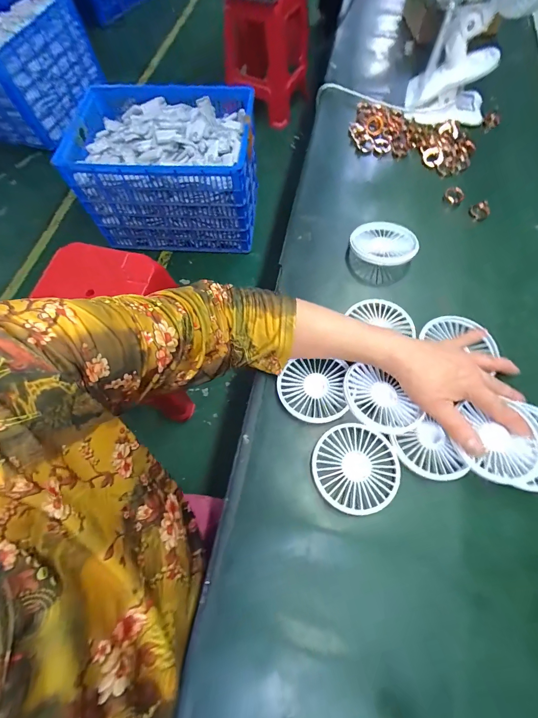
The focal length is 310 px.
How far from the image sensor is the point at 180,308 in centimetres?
28.7

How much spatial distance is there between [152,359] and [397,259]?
332 millimetres

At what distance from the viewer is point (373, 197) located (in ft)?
1.628

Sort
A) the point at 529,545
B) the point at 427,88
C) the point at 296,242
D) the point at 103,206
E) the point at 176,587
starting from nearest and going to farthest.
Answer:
1. the point at 176,587
2. the point at 529,545
3. the point at 296,242
4. the point at 427,88
5. the point at 103,206

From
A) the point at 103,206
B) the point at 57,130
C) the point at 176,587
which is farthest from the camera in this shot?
the point at 57,130

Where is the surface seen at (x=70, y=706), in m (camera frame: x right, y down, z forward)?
(-0.105, 0.184, 0.163)

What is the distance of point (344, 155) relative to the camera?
0.517 metres

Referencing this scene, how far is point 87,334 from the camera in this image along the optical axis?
0.212 m

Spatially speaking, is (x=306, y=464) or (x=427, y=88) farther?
(x=427, y=88)

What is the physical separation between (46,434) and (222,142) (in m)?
1.253

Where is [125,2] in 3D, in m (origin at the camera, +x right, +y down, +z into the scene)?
(-0.760, -1.884, 1.625)

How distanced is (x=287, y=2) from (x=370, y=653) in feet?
6.814

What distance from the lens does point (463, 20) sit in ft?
1.526

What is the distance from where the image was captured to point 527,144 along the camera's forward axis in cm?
48.1

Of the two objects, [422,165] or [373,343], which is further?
[422,165]

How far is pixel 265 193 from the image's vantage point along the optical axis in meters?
1.548

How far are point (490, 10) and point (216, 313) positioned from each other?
24.83 inches

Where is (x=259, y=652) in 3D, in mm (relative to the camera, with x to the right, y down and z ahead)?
(-9, 263, 276)

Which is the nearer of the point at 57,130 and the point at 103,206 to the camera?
the point at 103,206

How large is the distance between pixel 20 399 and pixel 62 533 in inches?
3.38

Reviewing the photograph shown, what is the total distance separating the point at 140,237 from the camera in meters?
1.248

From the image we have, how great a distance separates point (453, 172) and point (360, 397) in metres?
0.426

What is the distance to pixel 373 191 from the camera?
50.0 centimetres
